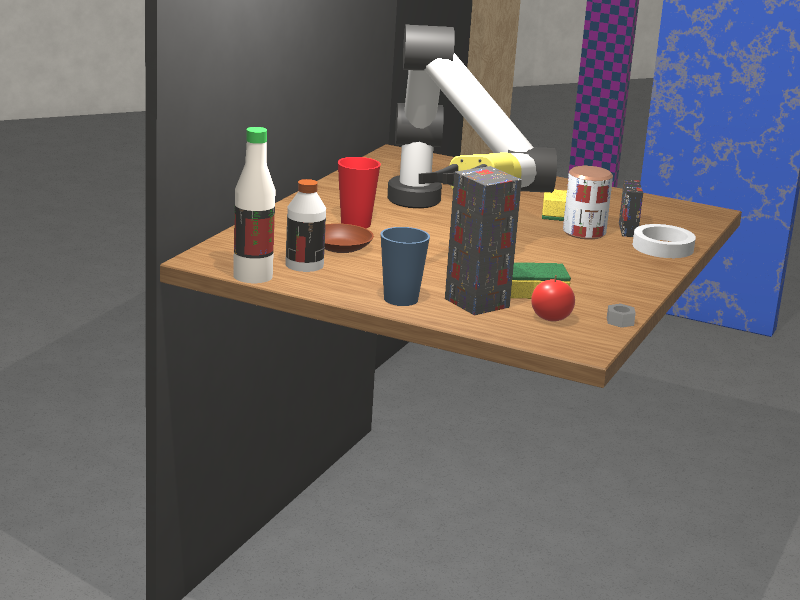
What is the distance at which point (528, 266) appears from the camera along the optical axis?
2.330 metres

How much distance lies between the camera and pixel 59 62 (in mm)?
5362

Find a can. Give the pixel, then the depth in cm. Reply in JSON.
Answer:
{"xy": [587, 202], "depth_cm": 254.6}

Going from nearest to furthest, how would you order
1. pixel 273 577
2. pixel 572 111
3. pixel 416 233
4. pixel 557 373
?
pixel 557 373 < pixel 416 233 < pixel 273 577 < pixel 572 111

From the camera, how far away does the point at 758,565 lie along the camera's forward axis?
2865 mm

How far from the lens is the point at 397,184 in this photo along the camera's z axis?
2679mm

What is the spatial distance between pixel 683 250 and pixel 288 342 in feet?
2.486

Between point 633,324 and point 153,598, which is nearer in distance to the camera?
point 633,324

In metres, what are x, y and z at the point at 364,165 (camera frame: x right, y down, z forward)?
(-0.060, -0.227, 2.566)

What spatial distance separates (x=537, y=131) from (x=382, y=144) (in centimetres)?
269.3

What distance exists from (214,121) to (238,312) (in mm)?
369

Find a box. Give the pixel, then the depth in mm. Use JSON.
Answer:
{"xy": [630, 207], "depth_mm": 2579}

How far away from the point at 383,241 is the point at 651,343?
1.754 meters

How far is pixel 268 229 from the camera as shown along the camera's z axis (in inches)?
89.46

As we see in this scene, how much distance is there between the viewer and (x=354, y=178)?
250.8 cm

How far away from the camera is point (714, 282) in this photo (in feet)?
12.900

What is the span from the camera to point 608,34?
15.706 feet

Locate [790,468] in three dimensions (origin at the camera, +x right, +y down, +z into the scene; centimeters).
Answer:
(83.2, 35.9, 324.2)

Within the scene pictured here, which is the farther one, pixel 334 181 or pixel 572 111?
pixel 572 111
